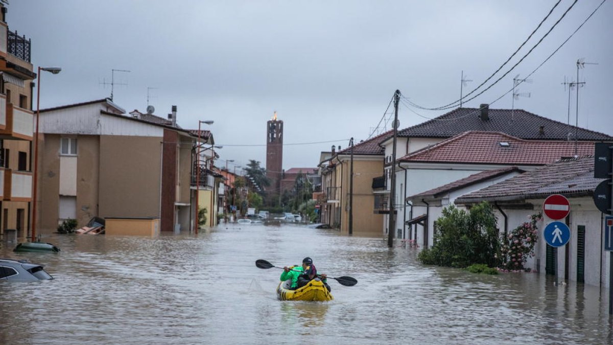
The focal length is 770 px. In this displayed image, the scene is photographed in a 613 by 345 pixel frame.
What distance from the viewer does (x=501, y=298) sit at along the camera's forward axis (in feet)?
62.6

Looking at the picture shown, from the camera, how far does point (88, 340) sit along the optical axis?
473 inches

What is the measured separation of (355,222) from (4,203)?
132 ft

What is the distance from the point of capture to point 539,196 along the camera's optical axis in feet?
74.6

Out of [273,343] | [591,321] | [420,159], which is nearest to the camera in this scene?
[273,343]

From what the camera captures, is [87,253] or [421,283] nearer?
[421,283]

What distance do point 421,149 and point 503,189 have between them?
2748cm

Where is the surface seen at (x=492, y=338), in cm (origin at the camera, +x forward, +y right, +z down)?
(1316, 319, 284)

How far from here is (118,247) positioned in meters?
37.4

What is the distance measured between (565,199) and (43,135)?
145ft

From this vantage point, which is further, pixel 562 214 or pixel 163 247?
pixel 163 247

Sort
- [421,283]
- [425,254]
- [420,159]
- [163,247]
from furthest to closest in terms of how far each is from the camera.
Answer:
[420,159] > [163,247] > [425,254] > [421,283]

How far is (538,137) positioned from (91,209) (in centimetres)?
3575

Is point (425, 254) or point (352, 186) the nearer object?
point (425, 254)

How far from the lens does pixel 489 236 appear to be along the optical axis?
93.7 ft

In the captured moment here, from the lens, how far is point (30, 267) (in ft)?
64.4

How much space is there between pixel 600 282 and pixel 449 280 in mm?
4900

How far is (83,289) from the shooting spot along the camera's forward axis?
1919 cm

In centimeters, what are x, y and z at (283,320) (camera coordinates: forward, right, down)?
(1480, -44, 286)

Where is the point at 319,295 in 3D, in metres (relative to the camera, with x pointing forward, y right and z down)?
(17.67, 0.30, 2.84)

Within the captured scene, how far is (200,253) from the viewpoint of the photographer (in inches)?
1357

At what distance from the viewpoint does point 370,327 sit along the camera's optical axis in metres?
14.2

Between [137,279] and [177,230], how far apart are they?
36.9 m
